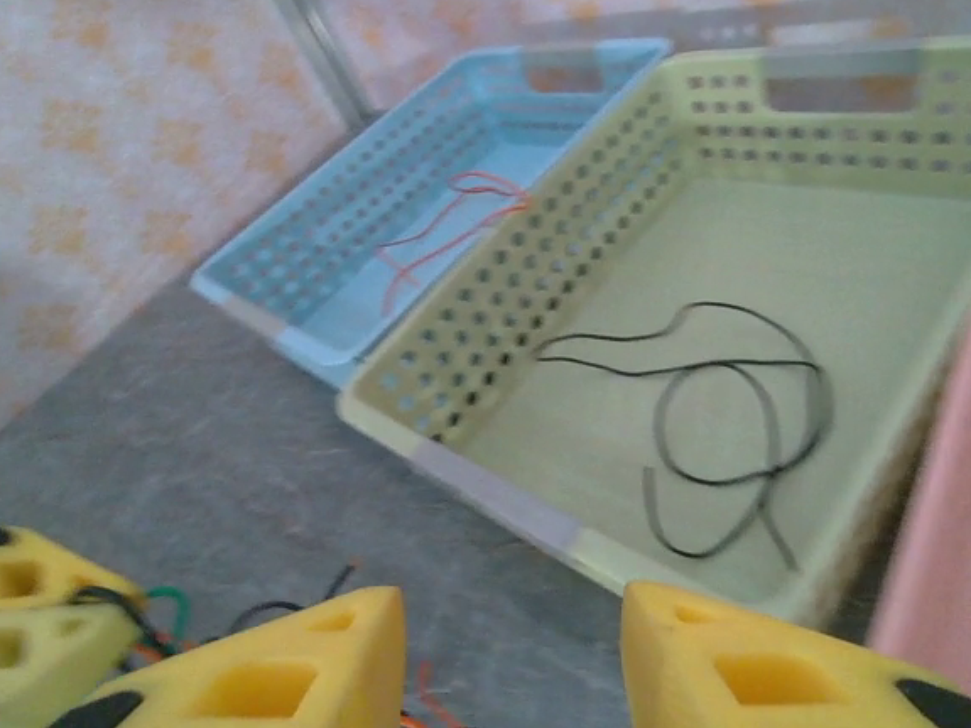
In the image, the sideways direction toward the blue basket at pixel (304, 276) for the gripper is left.
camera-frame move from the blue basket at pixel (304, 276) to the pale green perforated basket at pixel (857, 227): 342 mm right, 7 mm up and 144 mm back
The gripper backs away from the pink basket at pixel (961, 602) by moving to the left.
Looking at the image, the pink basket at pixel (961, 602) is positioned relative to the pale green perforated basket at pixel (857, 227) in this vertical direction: down.
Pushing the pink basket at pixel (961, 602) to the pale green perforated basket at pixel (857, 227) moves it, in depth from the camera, farther
